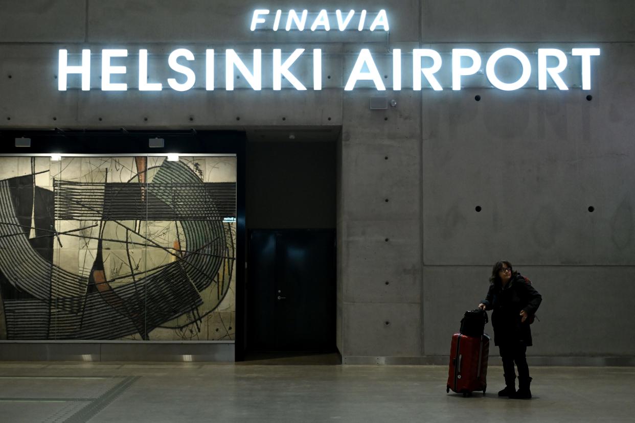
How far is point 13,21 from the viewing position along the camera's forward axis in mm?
9977

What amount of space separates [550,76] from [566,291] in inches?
124

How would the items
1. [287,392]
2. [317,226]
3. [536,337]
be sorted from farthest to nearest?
[317,226], [536,337], [287,392]

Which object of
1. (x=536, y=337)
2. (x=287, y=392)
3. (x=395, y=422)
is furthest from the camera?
(x=536, y=337)

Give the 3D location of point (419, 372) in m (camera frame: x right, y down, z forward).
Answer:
(1.38, 2.19, 9.16)

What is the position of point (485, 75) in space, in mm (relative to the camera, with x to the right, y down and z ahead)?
(2480, -2004, 9969)

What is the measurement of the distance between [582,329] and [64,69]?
841 centimetres

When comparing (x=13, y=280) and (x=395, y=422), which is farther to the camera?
(x=13, y=280)

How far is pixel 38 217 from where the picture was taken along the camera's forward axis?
33.7 feet

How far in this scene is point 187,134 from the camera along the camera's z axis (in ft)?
33.9

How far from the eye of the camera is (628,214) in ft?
32.2

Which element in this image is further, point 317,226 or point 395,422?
point 317,226

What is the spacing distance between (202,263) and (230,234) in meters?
0.61

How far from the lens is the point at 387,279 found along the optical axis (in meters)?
9.82

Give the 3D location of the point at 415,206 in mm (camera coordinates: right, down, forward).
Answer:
(1433, -71, 9883)

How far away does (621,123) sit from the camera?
997 centimetres

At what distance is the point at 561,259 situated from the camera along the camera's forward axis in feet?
32.1

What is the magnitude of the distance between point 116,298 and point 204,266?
1.41m

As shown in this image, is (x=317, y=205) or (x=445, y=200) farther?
(x=317, y=205)

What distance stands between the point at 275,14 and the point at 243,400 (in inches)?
221

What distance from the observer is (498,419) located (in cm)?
652

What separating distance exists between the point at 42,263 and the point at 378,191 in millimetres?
5176

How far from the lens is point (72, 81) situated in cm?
994
